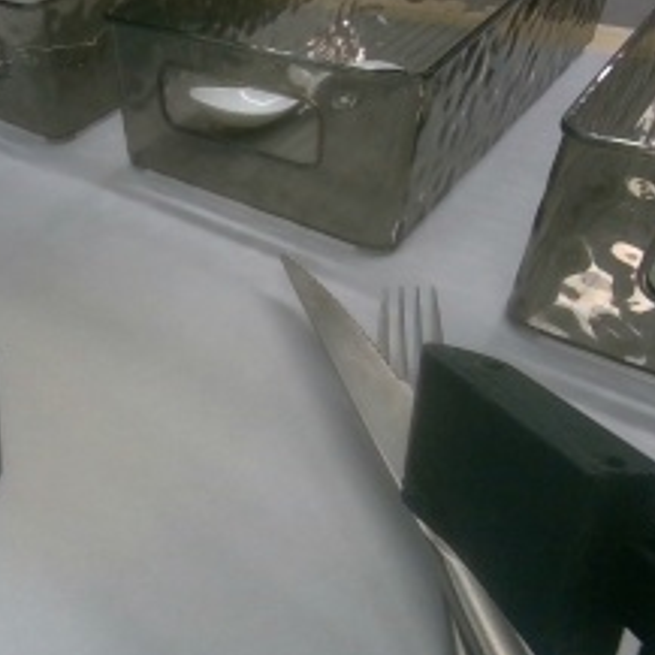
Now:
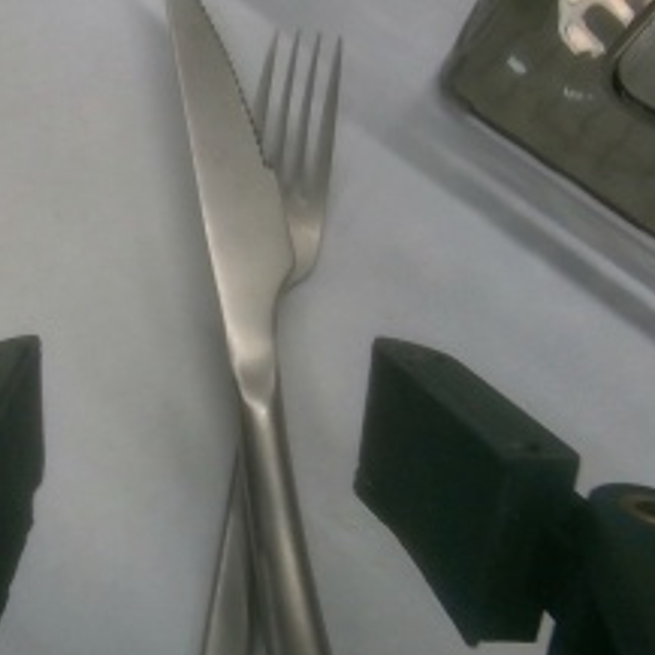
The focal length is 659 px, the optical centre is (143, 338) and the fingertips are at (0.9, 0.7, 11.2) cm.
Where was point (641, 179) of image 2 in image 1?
out of view
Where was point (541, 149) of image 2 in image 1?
[609, 351]
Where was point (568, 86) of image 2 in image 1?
[613, 304]
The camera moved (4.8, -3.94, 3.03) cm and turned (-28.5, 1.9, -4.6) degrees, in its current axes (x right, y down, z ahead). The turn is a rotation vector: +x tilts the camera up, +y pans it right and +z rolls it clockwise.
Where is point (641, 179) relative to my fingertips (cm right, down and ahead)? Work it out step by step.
Same point in image 1: out of view, so can't triangulate
Estimated depth: about 15.7 cm
Right of the camera = (x - centre x) * depth / focal length = (641 - 143) * 15.7 / 659 = 11.9 cm
Down from the camera = (y - centre y) * depth / focal length = (179 - 338) * 15.7 / 659 = -3.8 cm
Offset = (right, down, depth) - fingertips = (11.9, -3.8, 15.7) - (0.9, 0.7, 11.2) = (11.0, -4.5, 4.5) cm
Between the fingers? no
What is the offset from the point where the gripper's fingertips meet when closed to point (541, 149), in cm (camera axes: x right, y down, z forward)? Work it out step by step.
Same point in image 1: (609, 351)
Lens distortion: small
Without the rotation = (609, 351) rotated by (28.5, -1.9, 4.6) degrees = (636, 44)
Parallax in y = 44 - 149 = -105 px
Pixels from centre = 44 - 338 = -294 px
Depth = (focal length * move down - pixels from centre * move ahead) / parallax = (659 * (-3.94) - (-294) * 3.03) / (-105) = (-2596.46 - (-890.82)) / (-105) = -1705.64 / (-105) = 16.2 cm
Right of the camera = (x - centre x) * depth / focal length = (541 - 143) * 16.2 / 659 = 9.8 cm
Down from the camera = (y - centre y) * depth / focal length = (149 - 338) * 16.2 / 659 = -4.6 cm
Offset = (right, down, depth) - fingertips = (9.8, -4.6, 16.2) - (0.9, 0.7, 11.2) = (8.9, -5.3, 5.0) cm
Between the fingers? no
